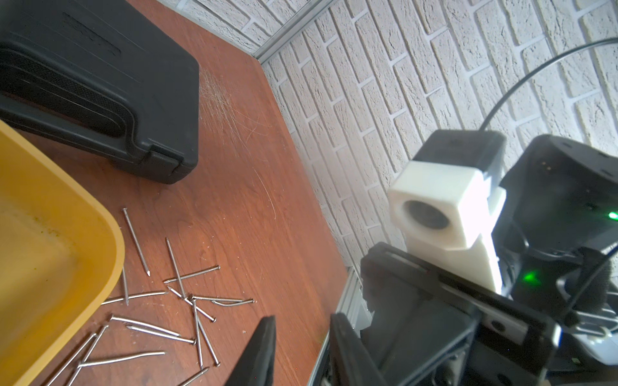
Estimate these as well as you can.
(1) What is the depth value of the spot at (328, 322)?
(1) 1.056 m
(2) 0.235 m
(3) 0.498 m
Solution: 3
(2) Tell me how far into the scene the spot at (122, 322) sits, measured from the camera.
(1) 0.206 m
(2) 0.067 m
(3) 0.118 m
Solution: 1
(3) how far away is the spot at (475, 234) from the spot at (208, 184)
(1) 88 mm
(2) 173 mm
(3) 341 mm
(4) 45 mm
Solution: 3
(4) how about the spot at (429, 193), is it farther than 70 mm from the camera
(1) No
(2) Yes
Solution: 2
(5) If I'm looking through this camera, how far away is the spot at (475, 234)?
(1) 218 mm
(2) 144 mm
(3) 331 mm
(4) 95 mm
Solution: 4
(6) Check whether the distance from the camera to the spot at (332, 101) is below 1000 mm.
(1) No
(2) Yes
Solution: 2
